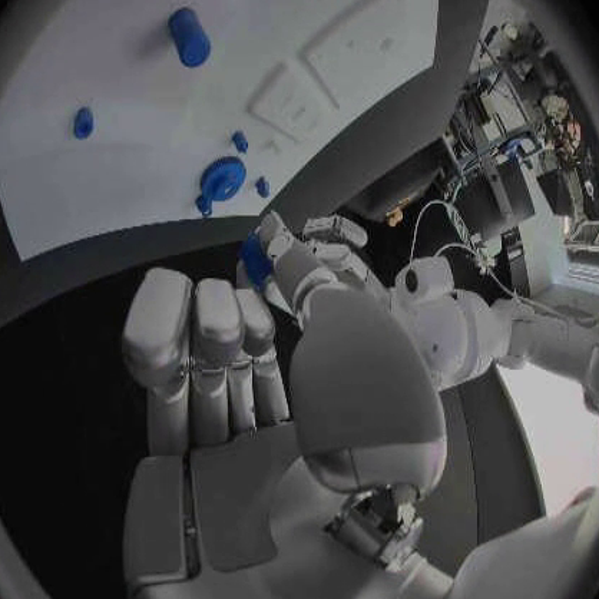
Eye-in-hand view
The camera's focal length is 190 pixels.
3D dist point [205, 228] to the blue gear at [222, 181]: 13.2 centimeters
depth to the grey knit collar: not in this picture
